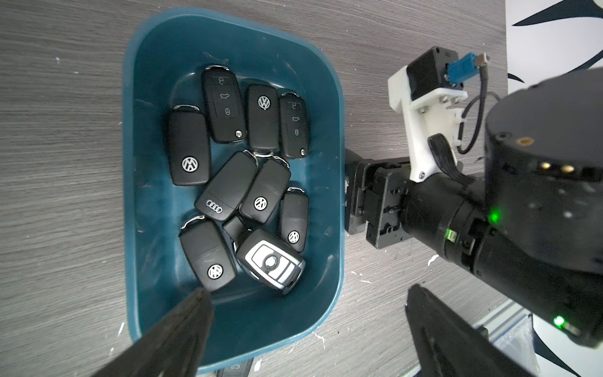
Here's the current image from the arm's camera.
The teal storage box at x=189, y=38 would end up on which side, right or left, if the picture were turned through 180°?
right

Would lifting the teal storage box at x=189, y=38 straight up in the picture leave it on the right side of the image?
no

